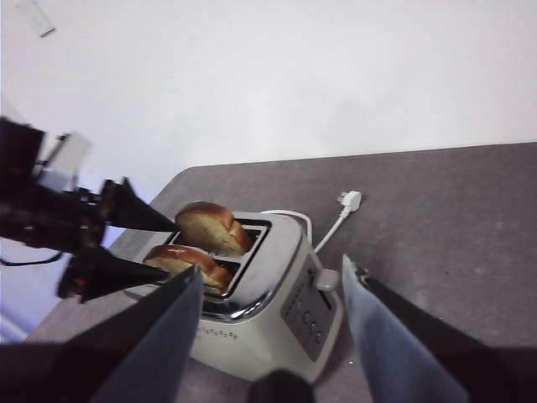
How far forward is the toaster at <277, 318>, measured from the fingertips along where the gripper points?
Close to 21.0 centimetres.
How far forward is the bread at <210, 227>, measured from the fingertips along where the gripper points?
Close to 32.0 centimetres.
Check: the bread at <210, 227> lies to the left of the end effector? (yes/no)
Yes.
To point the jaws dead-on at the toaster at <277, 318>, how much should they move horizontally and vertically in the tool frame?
It's 0.3 centimetres to the right and 18.7 centimetres down.
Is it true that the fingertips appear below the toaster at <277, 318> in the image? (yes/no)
No.
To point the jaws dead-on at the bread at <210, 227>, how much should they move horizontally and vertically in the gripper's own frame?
In the gripper's frame, pointing the fingers straight at the bread at <210, 227> calls for a shift of 8.2 centimetres to the left and 13.3 centimetres down.
